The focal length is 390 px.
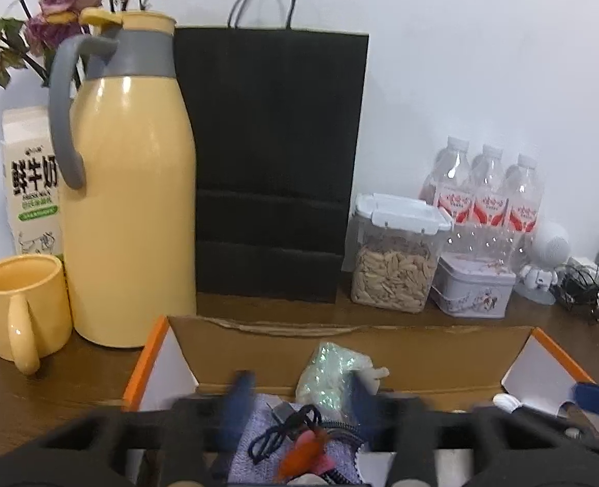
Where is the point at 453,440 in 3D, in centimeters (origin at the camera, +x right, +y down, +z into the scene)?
(4.0, 5.0, 8.4)

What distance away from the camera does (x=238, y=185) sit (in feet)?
1.458

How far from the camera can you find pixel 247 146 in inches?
16.99

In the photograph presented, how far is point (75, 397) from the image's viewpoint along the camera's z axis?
0.856ft

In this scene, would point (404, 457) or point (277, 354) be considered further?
point (277, 354)

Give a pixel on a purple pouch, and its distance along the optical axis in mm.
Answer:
[244,470], 160 mm

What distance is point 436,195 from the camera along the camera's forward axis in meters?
0.520

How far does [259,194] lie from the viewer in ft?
1.463

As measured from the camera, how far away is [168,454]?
6.7 centimetres

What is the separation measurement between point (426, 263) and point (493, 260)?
5.60 inches

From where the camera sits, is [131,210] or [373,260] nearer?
[131,210]

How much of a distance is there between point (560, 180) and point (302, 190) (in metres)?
0.467

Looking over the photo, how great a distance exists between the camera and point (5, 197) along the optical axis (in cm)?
35.6

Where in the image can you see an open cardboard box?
[354,347]

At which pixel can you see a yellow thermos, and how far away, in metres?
(125, 187), 0.296 metres

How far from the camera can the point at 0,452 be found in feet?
0.607

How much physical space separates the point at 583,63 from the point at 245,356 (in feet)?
2.327

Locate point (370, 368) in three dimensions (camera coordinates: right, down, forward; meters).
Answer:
(0.052, 0.090, 0.266)

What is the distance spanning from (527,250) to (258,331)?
0.489 m

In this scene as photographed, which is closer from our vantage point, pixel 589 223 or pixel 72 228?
pixel 72 228
